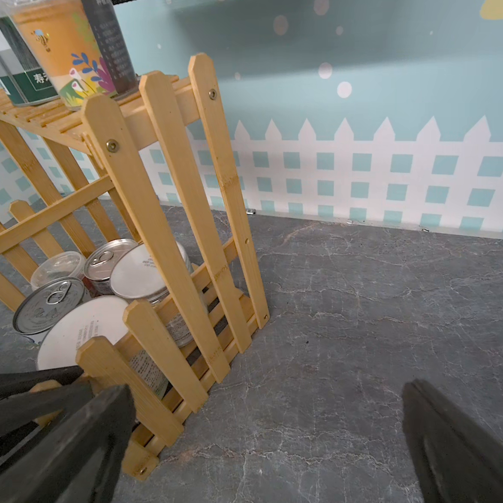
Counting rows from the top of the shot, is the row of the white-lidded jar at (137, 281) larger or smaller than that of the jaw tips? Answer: smaller
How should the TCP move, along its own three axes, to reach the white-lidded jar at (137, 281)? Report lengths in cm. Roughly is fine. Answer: 14 cm left / 9 cm down / 20 cm forward
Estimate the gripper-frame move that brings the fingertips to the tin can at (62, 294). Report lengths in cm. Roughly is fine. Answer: 24 cm left / 11 cm down / 21 cm forward
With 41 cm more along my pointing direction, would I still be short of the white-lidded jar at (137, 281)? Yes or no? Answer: no
